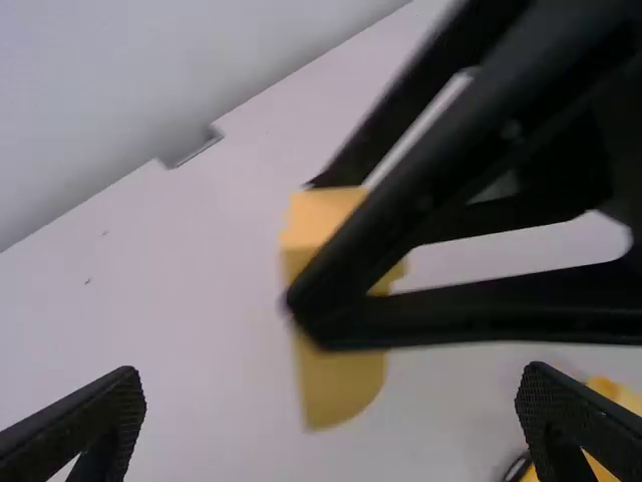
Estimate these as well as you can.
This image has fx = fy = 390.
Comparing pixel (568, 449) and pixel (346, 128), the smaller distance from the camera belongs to pixel (568, 449).
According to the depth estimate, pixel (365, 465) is 8.6 inches from the camera.
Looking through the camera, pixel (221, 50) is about 15.5 inches away.
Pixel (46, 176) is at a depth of 14.0 inches.
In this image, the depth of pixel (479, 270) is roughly 11.0 inches.
